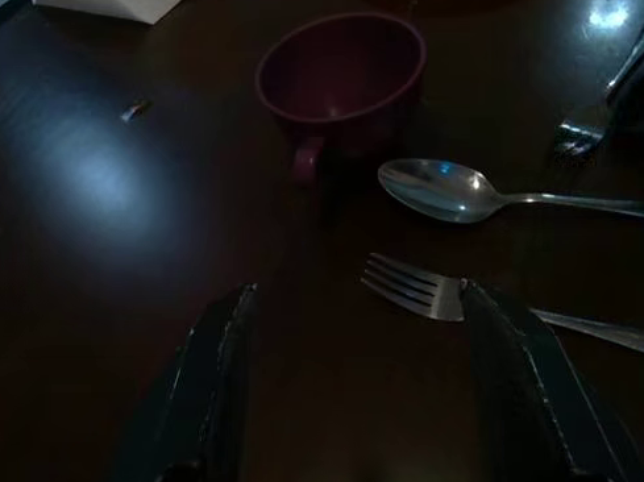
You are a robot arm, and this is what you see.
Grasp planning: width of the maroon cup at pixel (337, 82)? 8.2 centimeters
